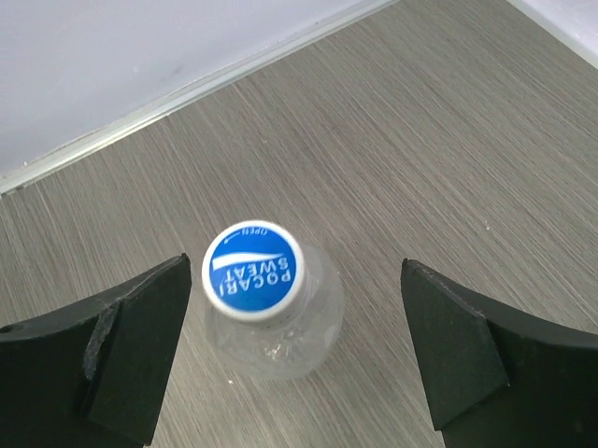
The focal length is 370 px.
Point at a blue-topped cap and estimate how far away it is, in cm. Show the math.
Location: (252, 270)
Edges: (202, 271), (303, 271)
Apparent size = 303 - 202 = 101 px
Physical size ~ 2.8 cm
Depth = focal length * physical size / apparent size = 370 * 2.8 / 101 = 10.3 cm
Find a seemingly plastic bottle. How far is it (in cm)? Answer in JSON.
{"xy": [275, 308], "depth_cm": 9.8}
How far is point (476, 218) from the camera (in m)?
0.33
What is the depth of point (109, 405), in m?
0.09
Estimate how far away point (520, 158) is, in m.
0.35
